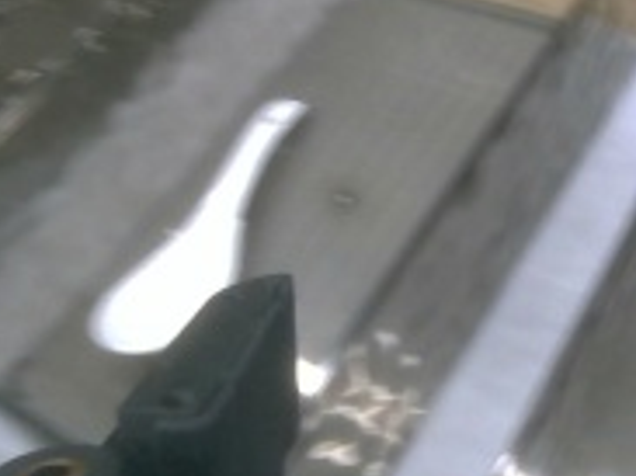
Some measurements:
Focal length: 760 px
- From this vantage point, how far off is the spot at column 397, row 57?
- 0.342m.
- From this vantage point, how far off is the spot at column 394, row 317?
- 0.197m.
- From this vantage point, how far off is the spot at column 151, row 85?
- 0.369m.
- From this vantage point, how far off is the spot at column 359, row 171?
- 0.309m.
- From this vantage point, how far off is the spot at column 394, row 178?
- 0.302m.
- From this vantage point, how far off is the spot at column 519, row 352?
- 0.247m.
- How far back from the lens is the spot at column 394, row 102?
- 0.327m.
